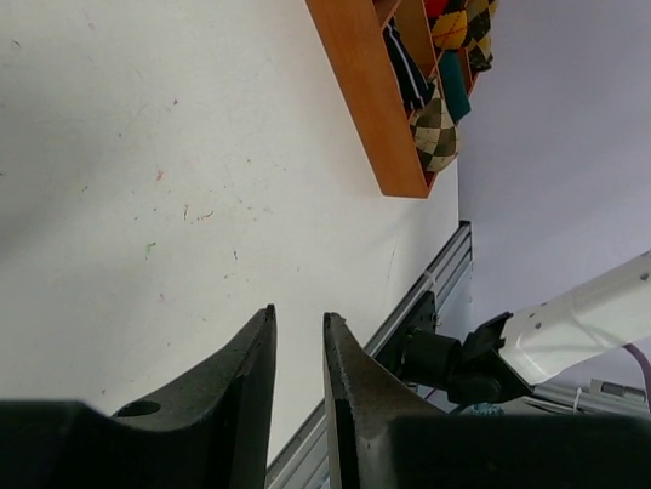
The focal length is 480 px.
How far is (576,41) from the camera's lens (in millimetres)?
587

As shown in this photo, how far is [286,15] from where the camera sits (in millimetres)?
335

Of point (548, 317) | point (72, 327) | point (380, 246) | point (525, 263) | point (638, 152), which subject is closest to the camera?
point (72, 327)

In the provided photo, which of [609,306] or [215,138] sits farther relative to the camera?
[609,306]

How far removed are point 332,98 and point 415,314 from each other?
300 millimetres

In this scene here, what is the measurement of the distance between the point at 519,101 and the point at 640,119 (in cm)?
14.4

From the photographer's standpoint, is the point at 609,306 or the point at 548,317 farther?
the point at 548,317

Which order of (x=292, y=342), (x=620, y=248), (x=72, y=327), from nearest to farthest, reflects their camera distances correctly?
1. (x=72, y=327)
2. (x=292, y=342)
3. (x=620, y=248)

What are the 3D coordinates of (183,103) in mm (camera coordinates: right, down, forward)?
(-79, -79, 267)

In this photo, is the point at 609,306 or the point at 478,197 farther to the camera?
the point at 478,197

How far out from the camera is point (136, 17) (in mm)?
237

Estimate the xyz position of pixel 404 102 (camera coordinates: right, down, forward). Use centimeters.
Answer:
(6.8, -12.2, 41.4)

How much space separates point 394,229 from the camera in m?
0.532

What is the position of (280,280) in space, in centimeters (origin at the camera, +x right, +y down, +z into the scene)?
(-3.4, 2.8, 36.2)

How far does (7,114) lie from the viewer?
19.2 cm

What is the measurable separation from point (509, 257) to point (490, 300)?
93 mm

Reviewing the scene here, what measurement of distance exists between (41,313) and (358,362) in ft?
0.576

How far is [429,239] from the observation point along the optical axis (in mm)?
633

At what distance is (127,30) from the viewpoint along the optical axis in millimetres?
234

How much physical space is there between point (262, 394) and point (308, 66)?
0.310 meters

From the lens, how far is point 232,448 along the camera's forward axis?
6.7 cm

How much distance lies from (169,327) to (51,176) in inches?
4.17

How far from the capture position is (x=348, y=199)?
17.17 inches
